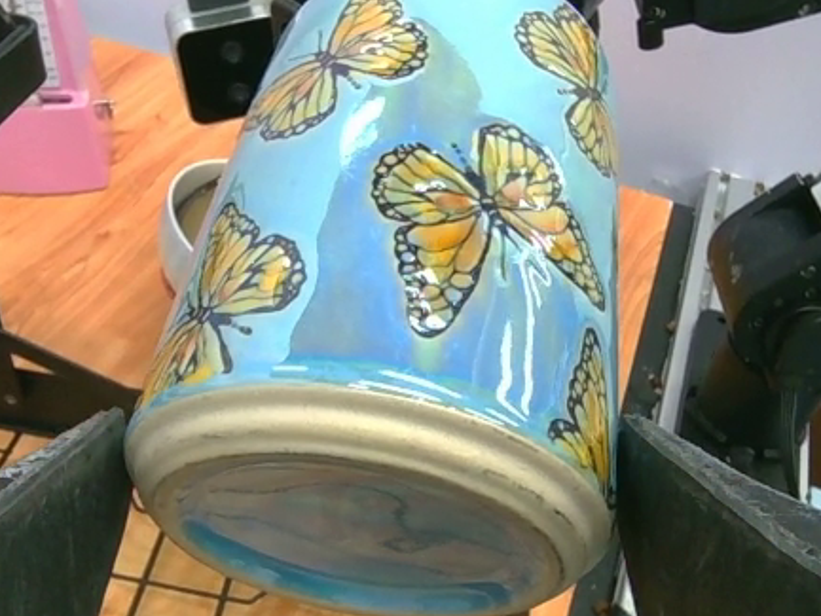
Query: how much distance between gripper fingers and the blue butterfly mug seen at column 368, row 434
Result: ~1.5 in
